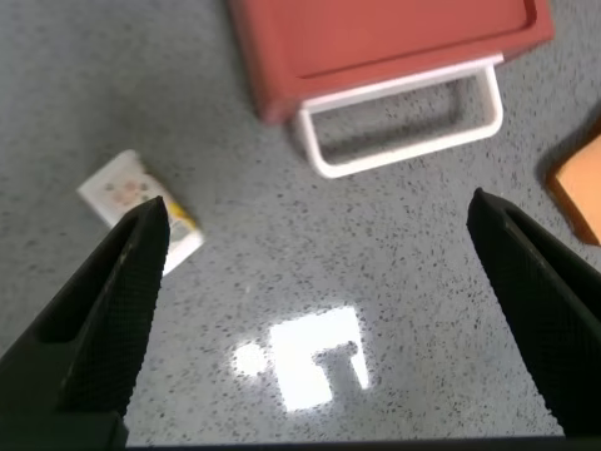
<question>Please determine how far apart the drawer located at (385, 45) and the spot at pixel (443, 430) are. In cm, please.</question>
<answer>about 31.3 cm</answer>
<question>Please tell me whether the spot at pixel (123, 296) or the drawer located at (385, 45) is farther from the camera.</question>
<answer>the drawer located at (385, 45)</answer>
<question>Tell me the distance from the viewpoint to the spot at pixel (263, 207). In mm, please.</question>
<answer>about 317 mm</answer>
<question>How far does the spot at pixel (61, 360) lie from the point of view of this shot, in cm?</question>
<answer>about 7.0 cm</answer>
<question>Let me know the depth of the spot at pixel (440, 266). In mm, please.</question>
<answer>about 345 mm</answer>
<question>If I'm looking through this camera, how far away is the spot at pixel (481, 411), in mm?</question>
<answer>about 357 mm</answer>
